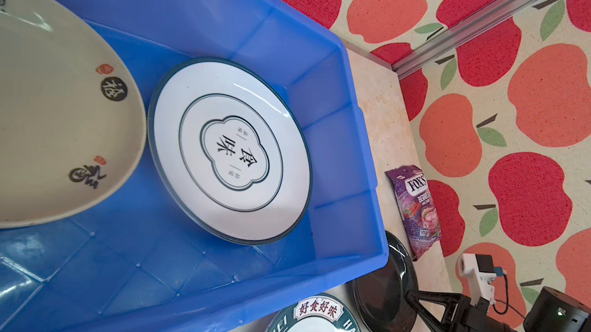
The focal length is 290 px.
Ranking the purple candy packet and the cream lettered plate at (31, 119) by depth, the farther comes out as the purple candy packet.
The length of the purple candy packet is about 6.3 inches.
